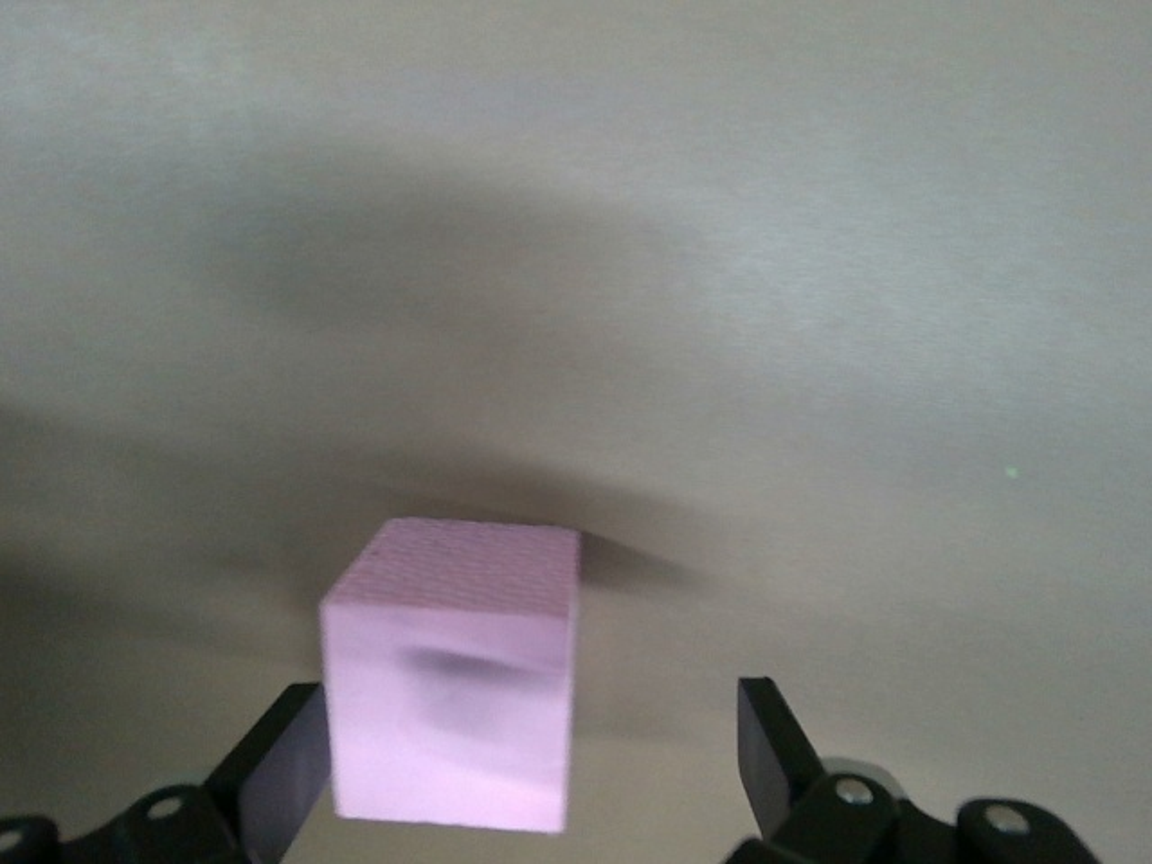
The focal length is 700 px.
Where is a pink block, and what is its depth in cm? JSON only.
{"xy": [450, 620], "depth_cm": 16.5}
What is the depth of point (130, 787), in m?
0.25
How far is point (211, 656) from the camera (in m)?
0.23
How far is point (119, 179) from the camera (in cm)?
19.5
